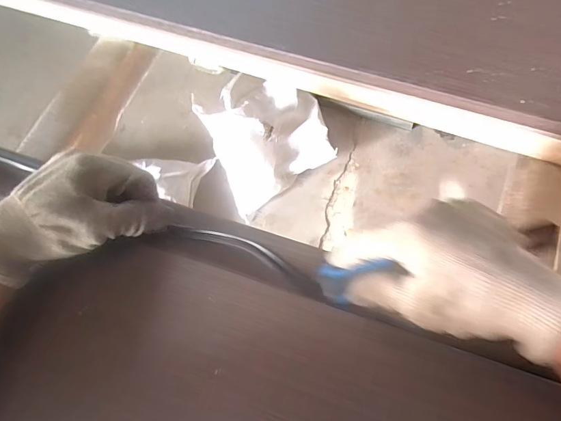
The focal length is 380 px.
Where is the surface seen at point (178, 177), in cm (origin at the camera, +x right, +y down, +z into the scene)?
(-34.2, -11.2, 132.8)

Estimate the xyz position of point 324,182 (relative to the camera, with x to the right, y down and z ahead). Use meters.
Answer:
(0.162, -0.104, 1.388)

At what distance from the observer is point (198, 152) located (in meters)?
1.55

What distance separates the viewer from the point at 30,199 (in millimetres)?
259

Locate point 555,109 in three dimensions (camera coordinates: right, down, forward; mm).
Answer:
(245, -90, 318)

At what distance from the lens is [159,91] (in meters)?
1.52

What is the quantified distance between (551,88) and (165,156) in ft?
4.41

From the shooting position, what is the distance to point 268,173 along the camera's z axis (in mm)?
1324

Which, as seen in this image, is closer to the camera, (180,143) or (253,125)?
(253,125)

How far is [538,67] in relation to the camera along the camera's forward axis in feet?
1.09

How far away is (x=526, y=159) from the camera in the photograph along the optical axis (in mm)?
387

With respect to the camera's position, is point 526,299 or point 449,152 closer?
point 526,299

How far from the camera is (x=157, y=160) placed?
1393 millimetres

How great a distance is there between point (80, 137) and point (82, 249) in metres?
0.22

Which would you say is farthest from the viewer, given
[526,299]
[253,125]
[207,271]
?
[253,125]

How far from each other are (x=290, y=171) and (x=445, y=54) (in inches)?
39.83

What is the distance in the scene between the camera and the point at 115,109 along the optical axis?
492 millimetres

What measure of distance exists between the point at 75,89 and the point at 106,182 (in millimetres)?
218

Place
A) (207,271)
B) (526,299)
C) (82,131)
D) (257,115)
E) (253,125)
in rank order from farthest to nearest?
1. (257,115)
2. (253,125)
3. (82,131)
4. (207,271)
5. (526,299)

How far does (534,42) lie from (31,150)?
526 mm

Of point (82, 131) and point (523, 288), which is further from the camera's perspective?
point (82, 131)

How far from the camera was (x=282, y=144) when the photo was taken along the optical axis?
135.1cm

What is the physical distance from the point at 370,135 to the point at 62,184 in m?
1.33
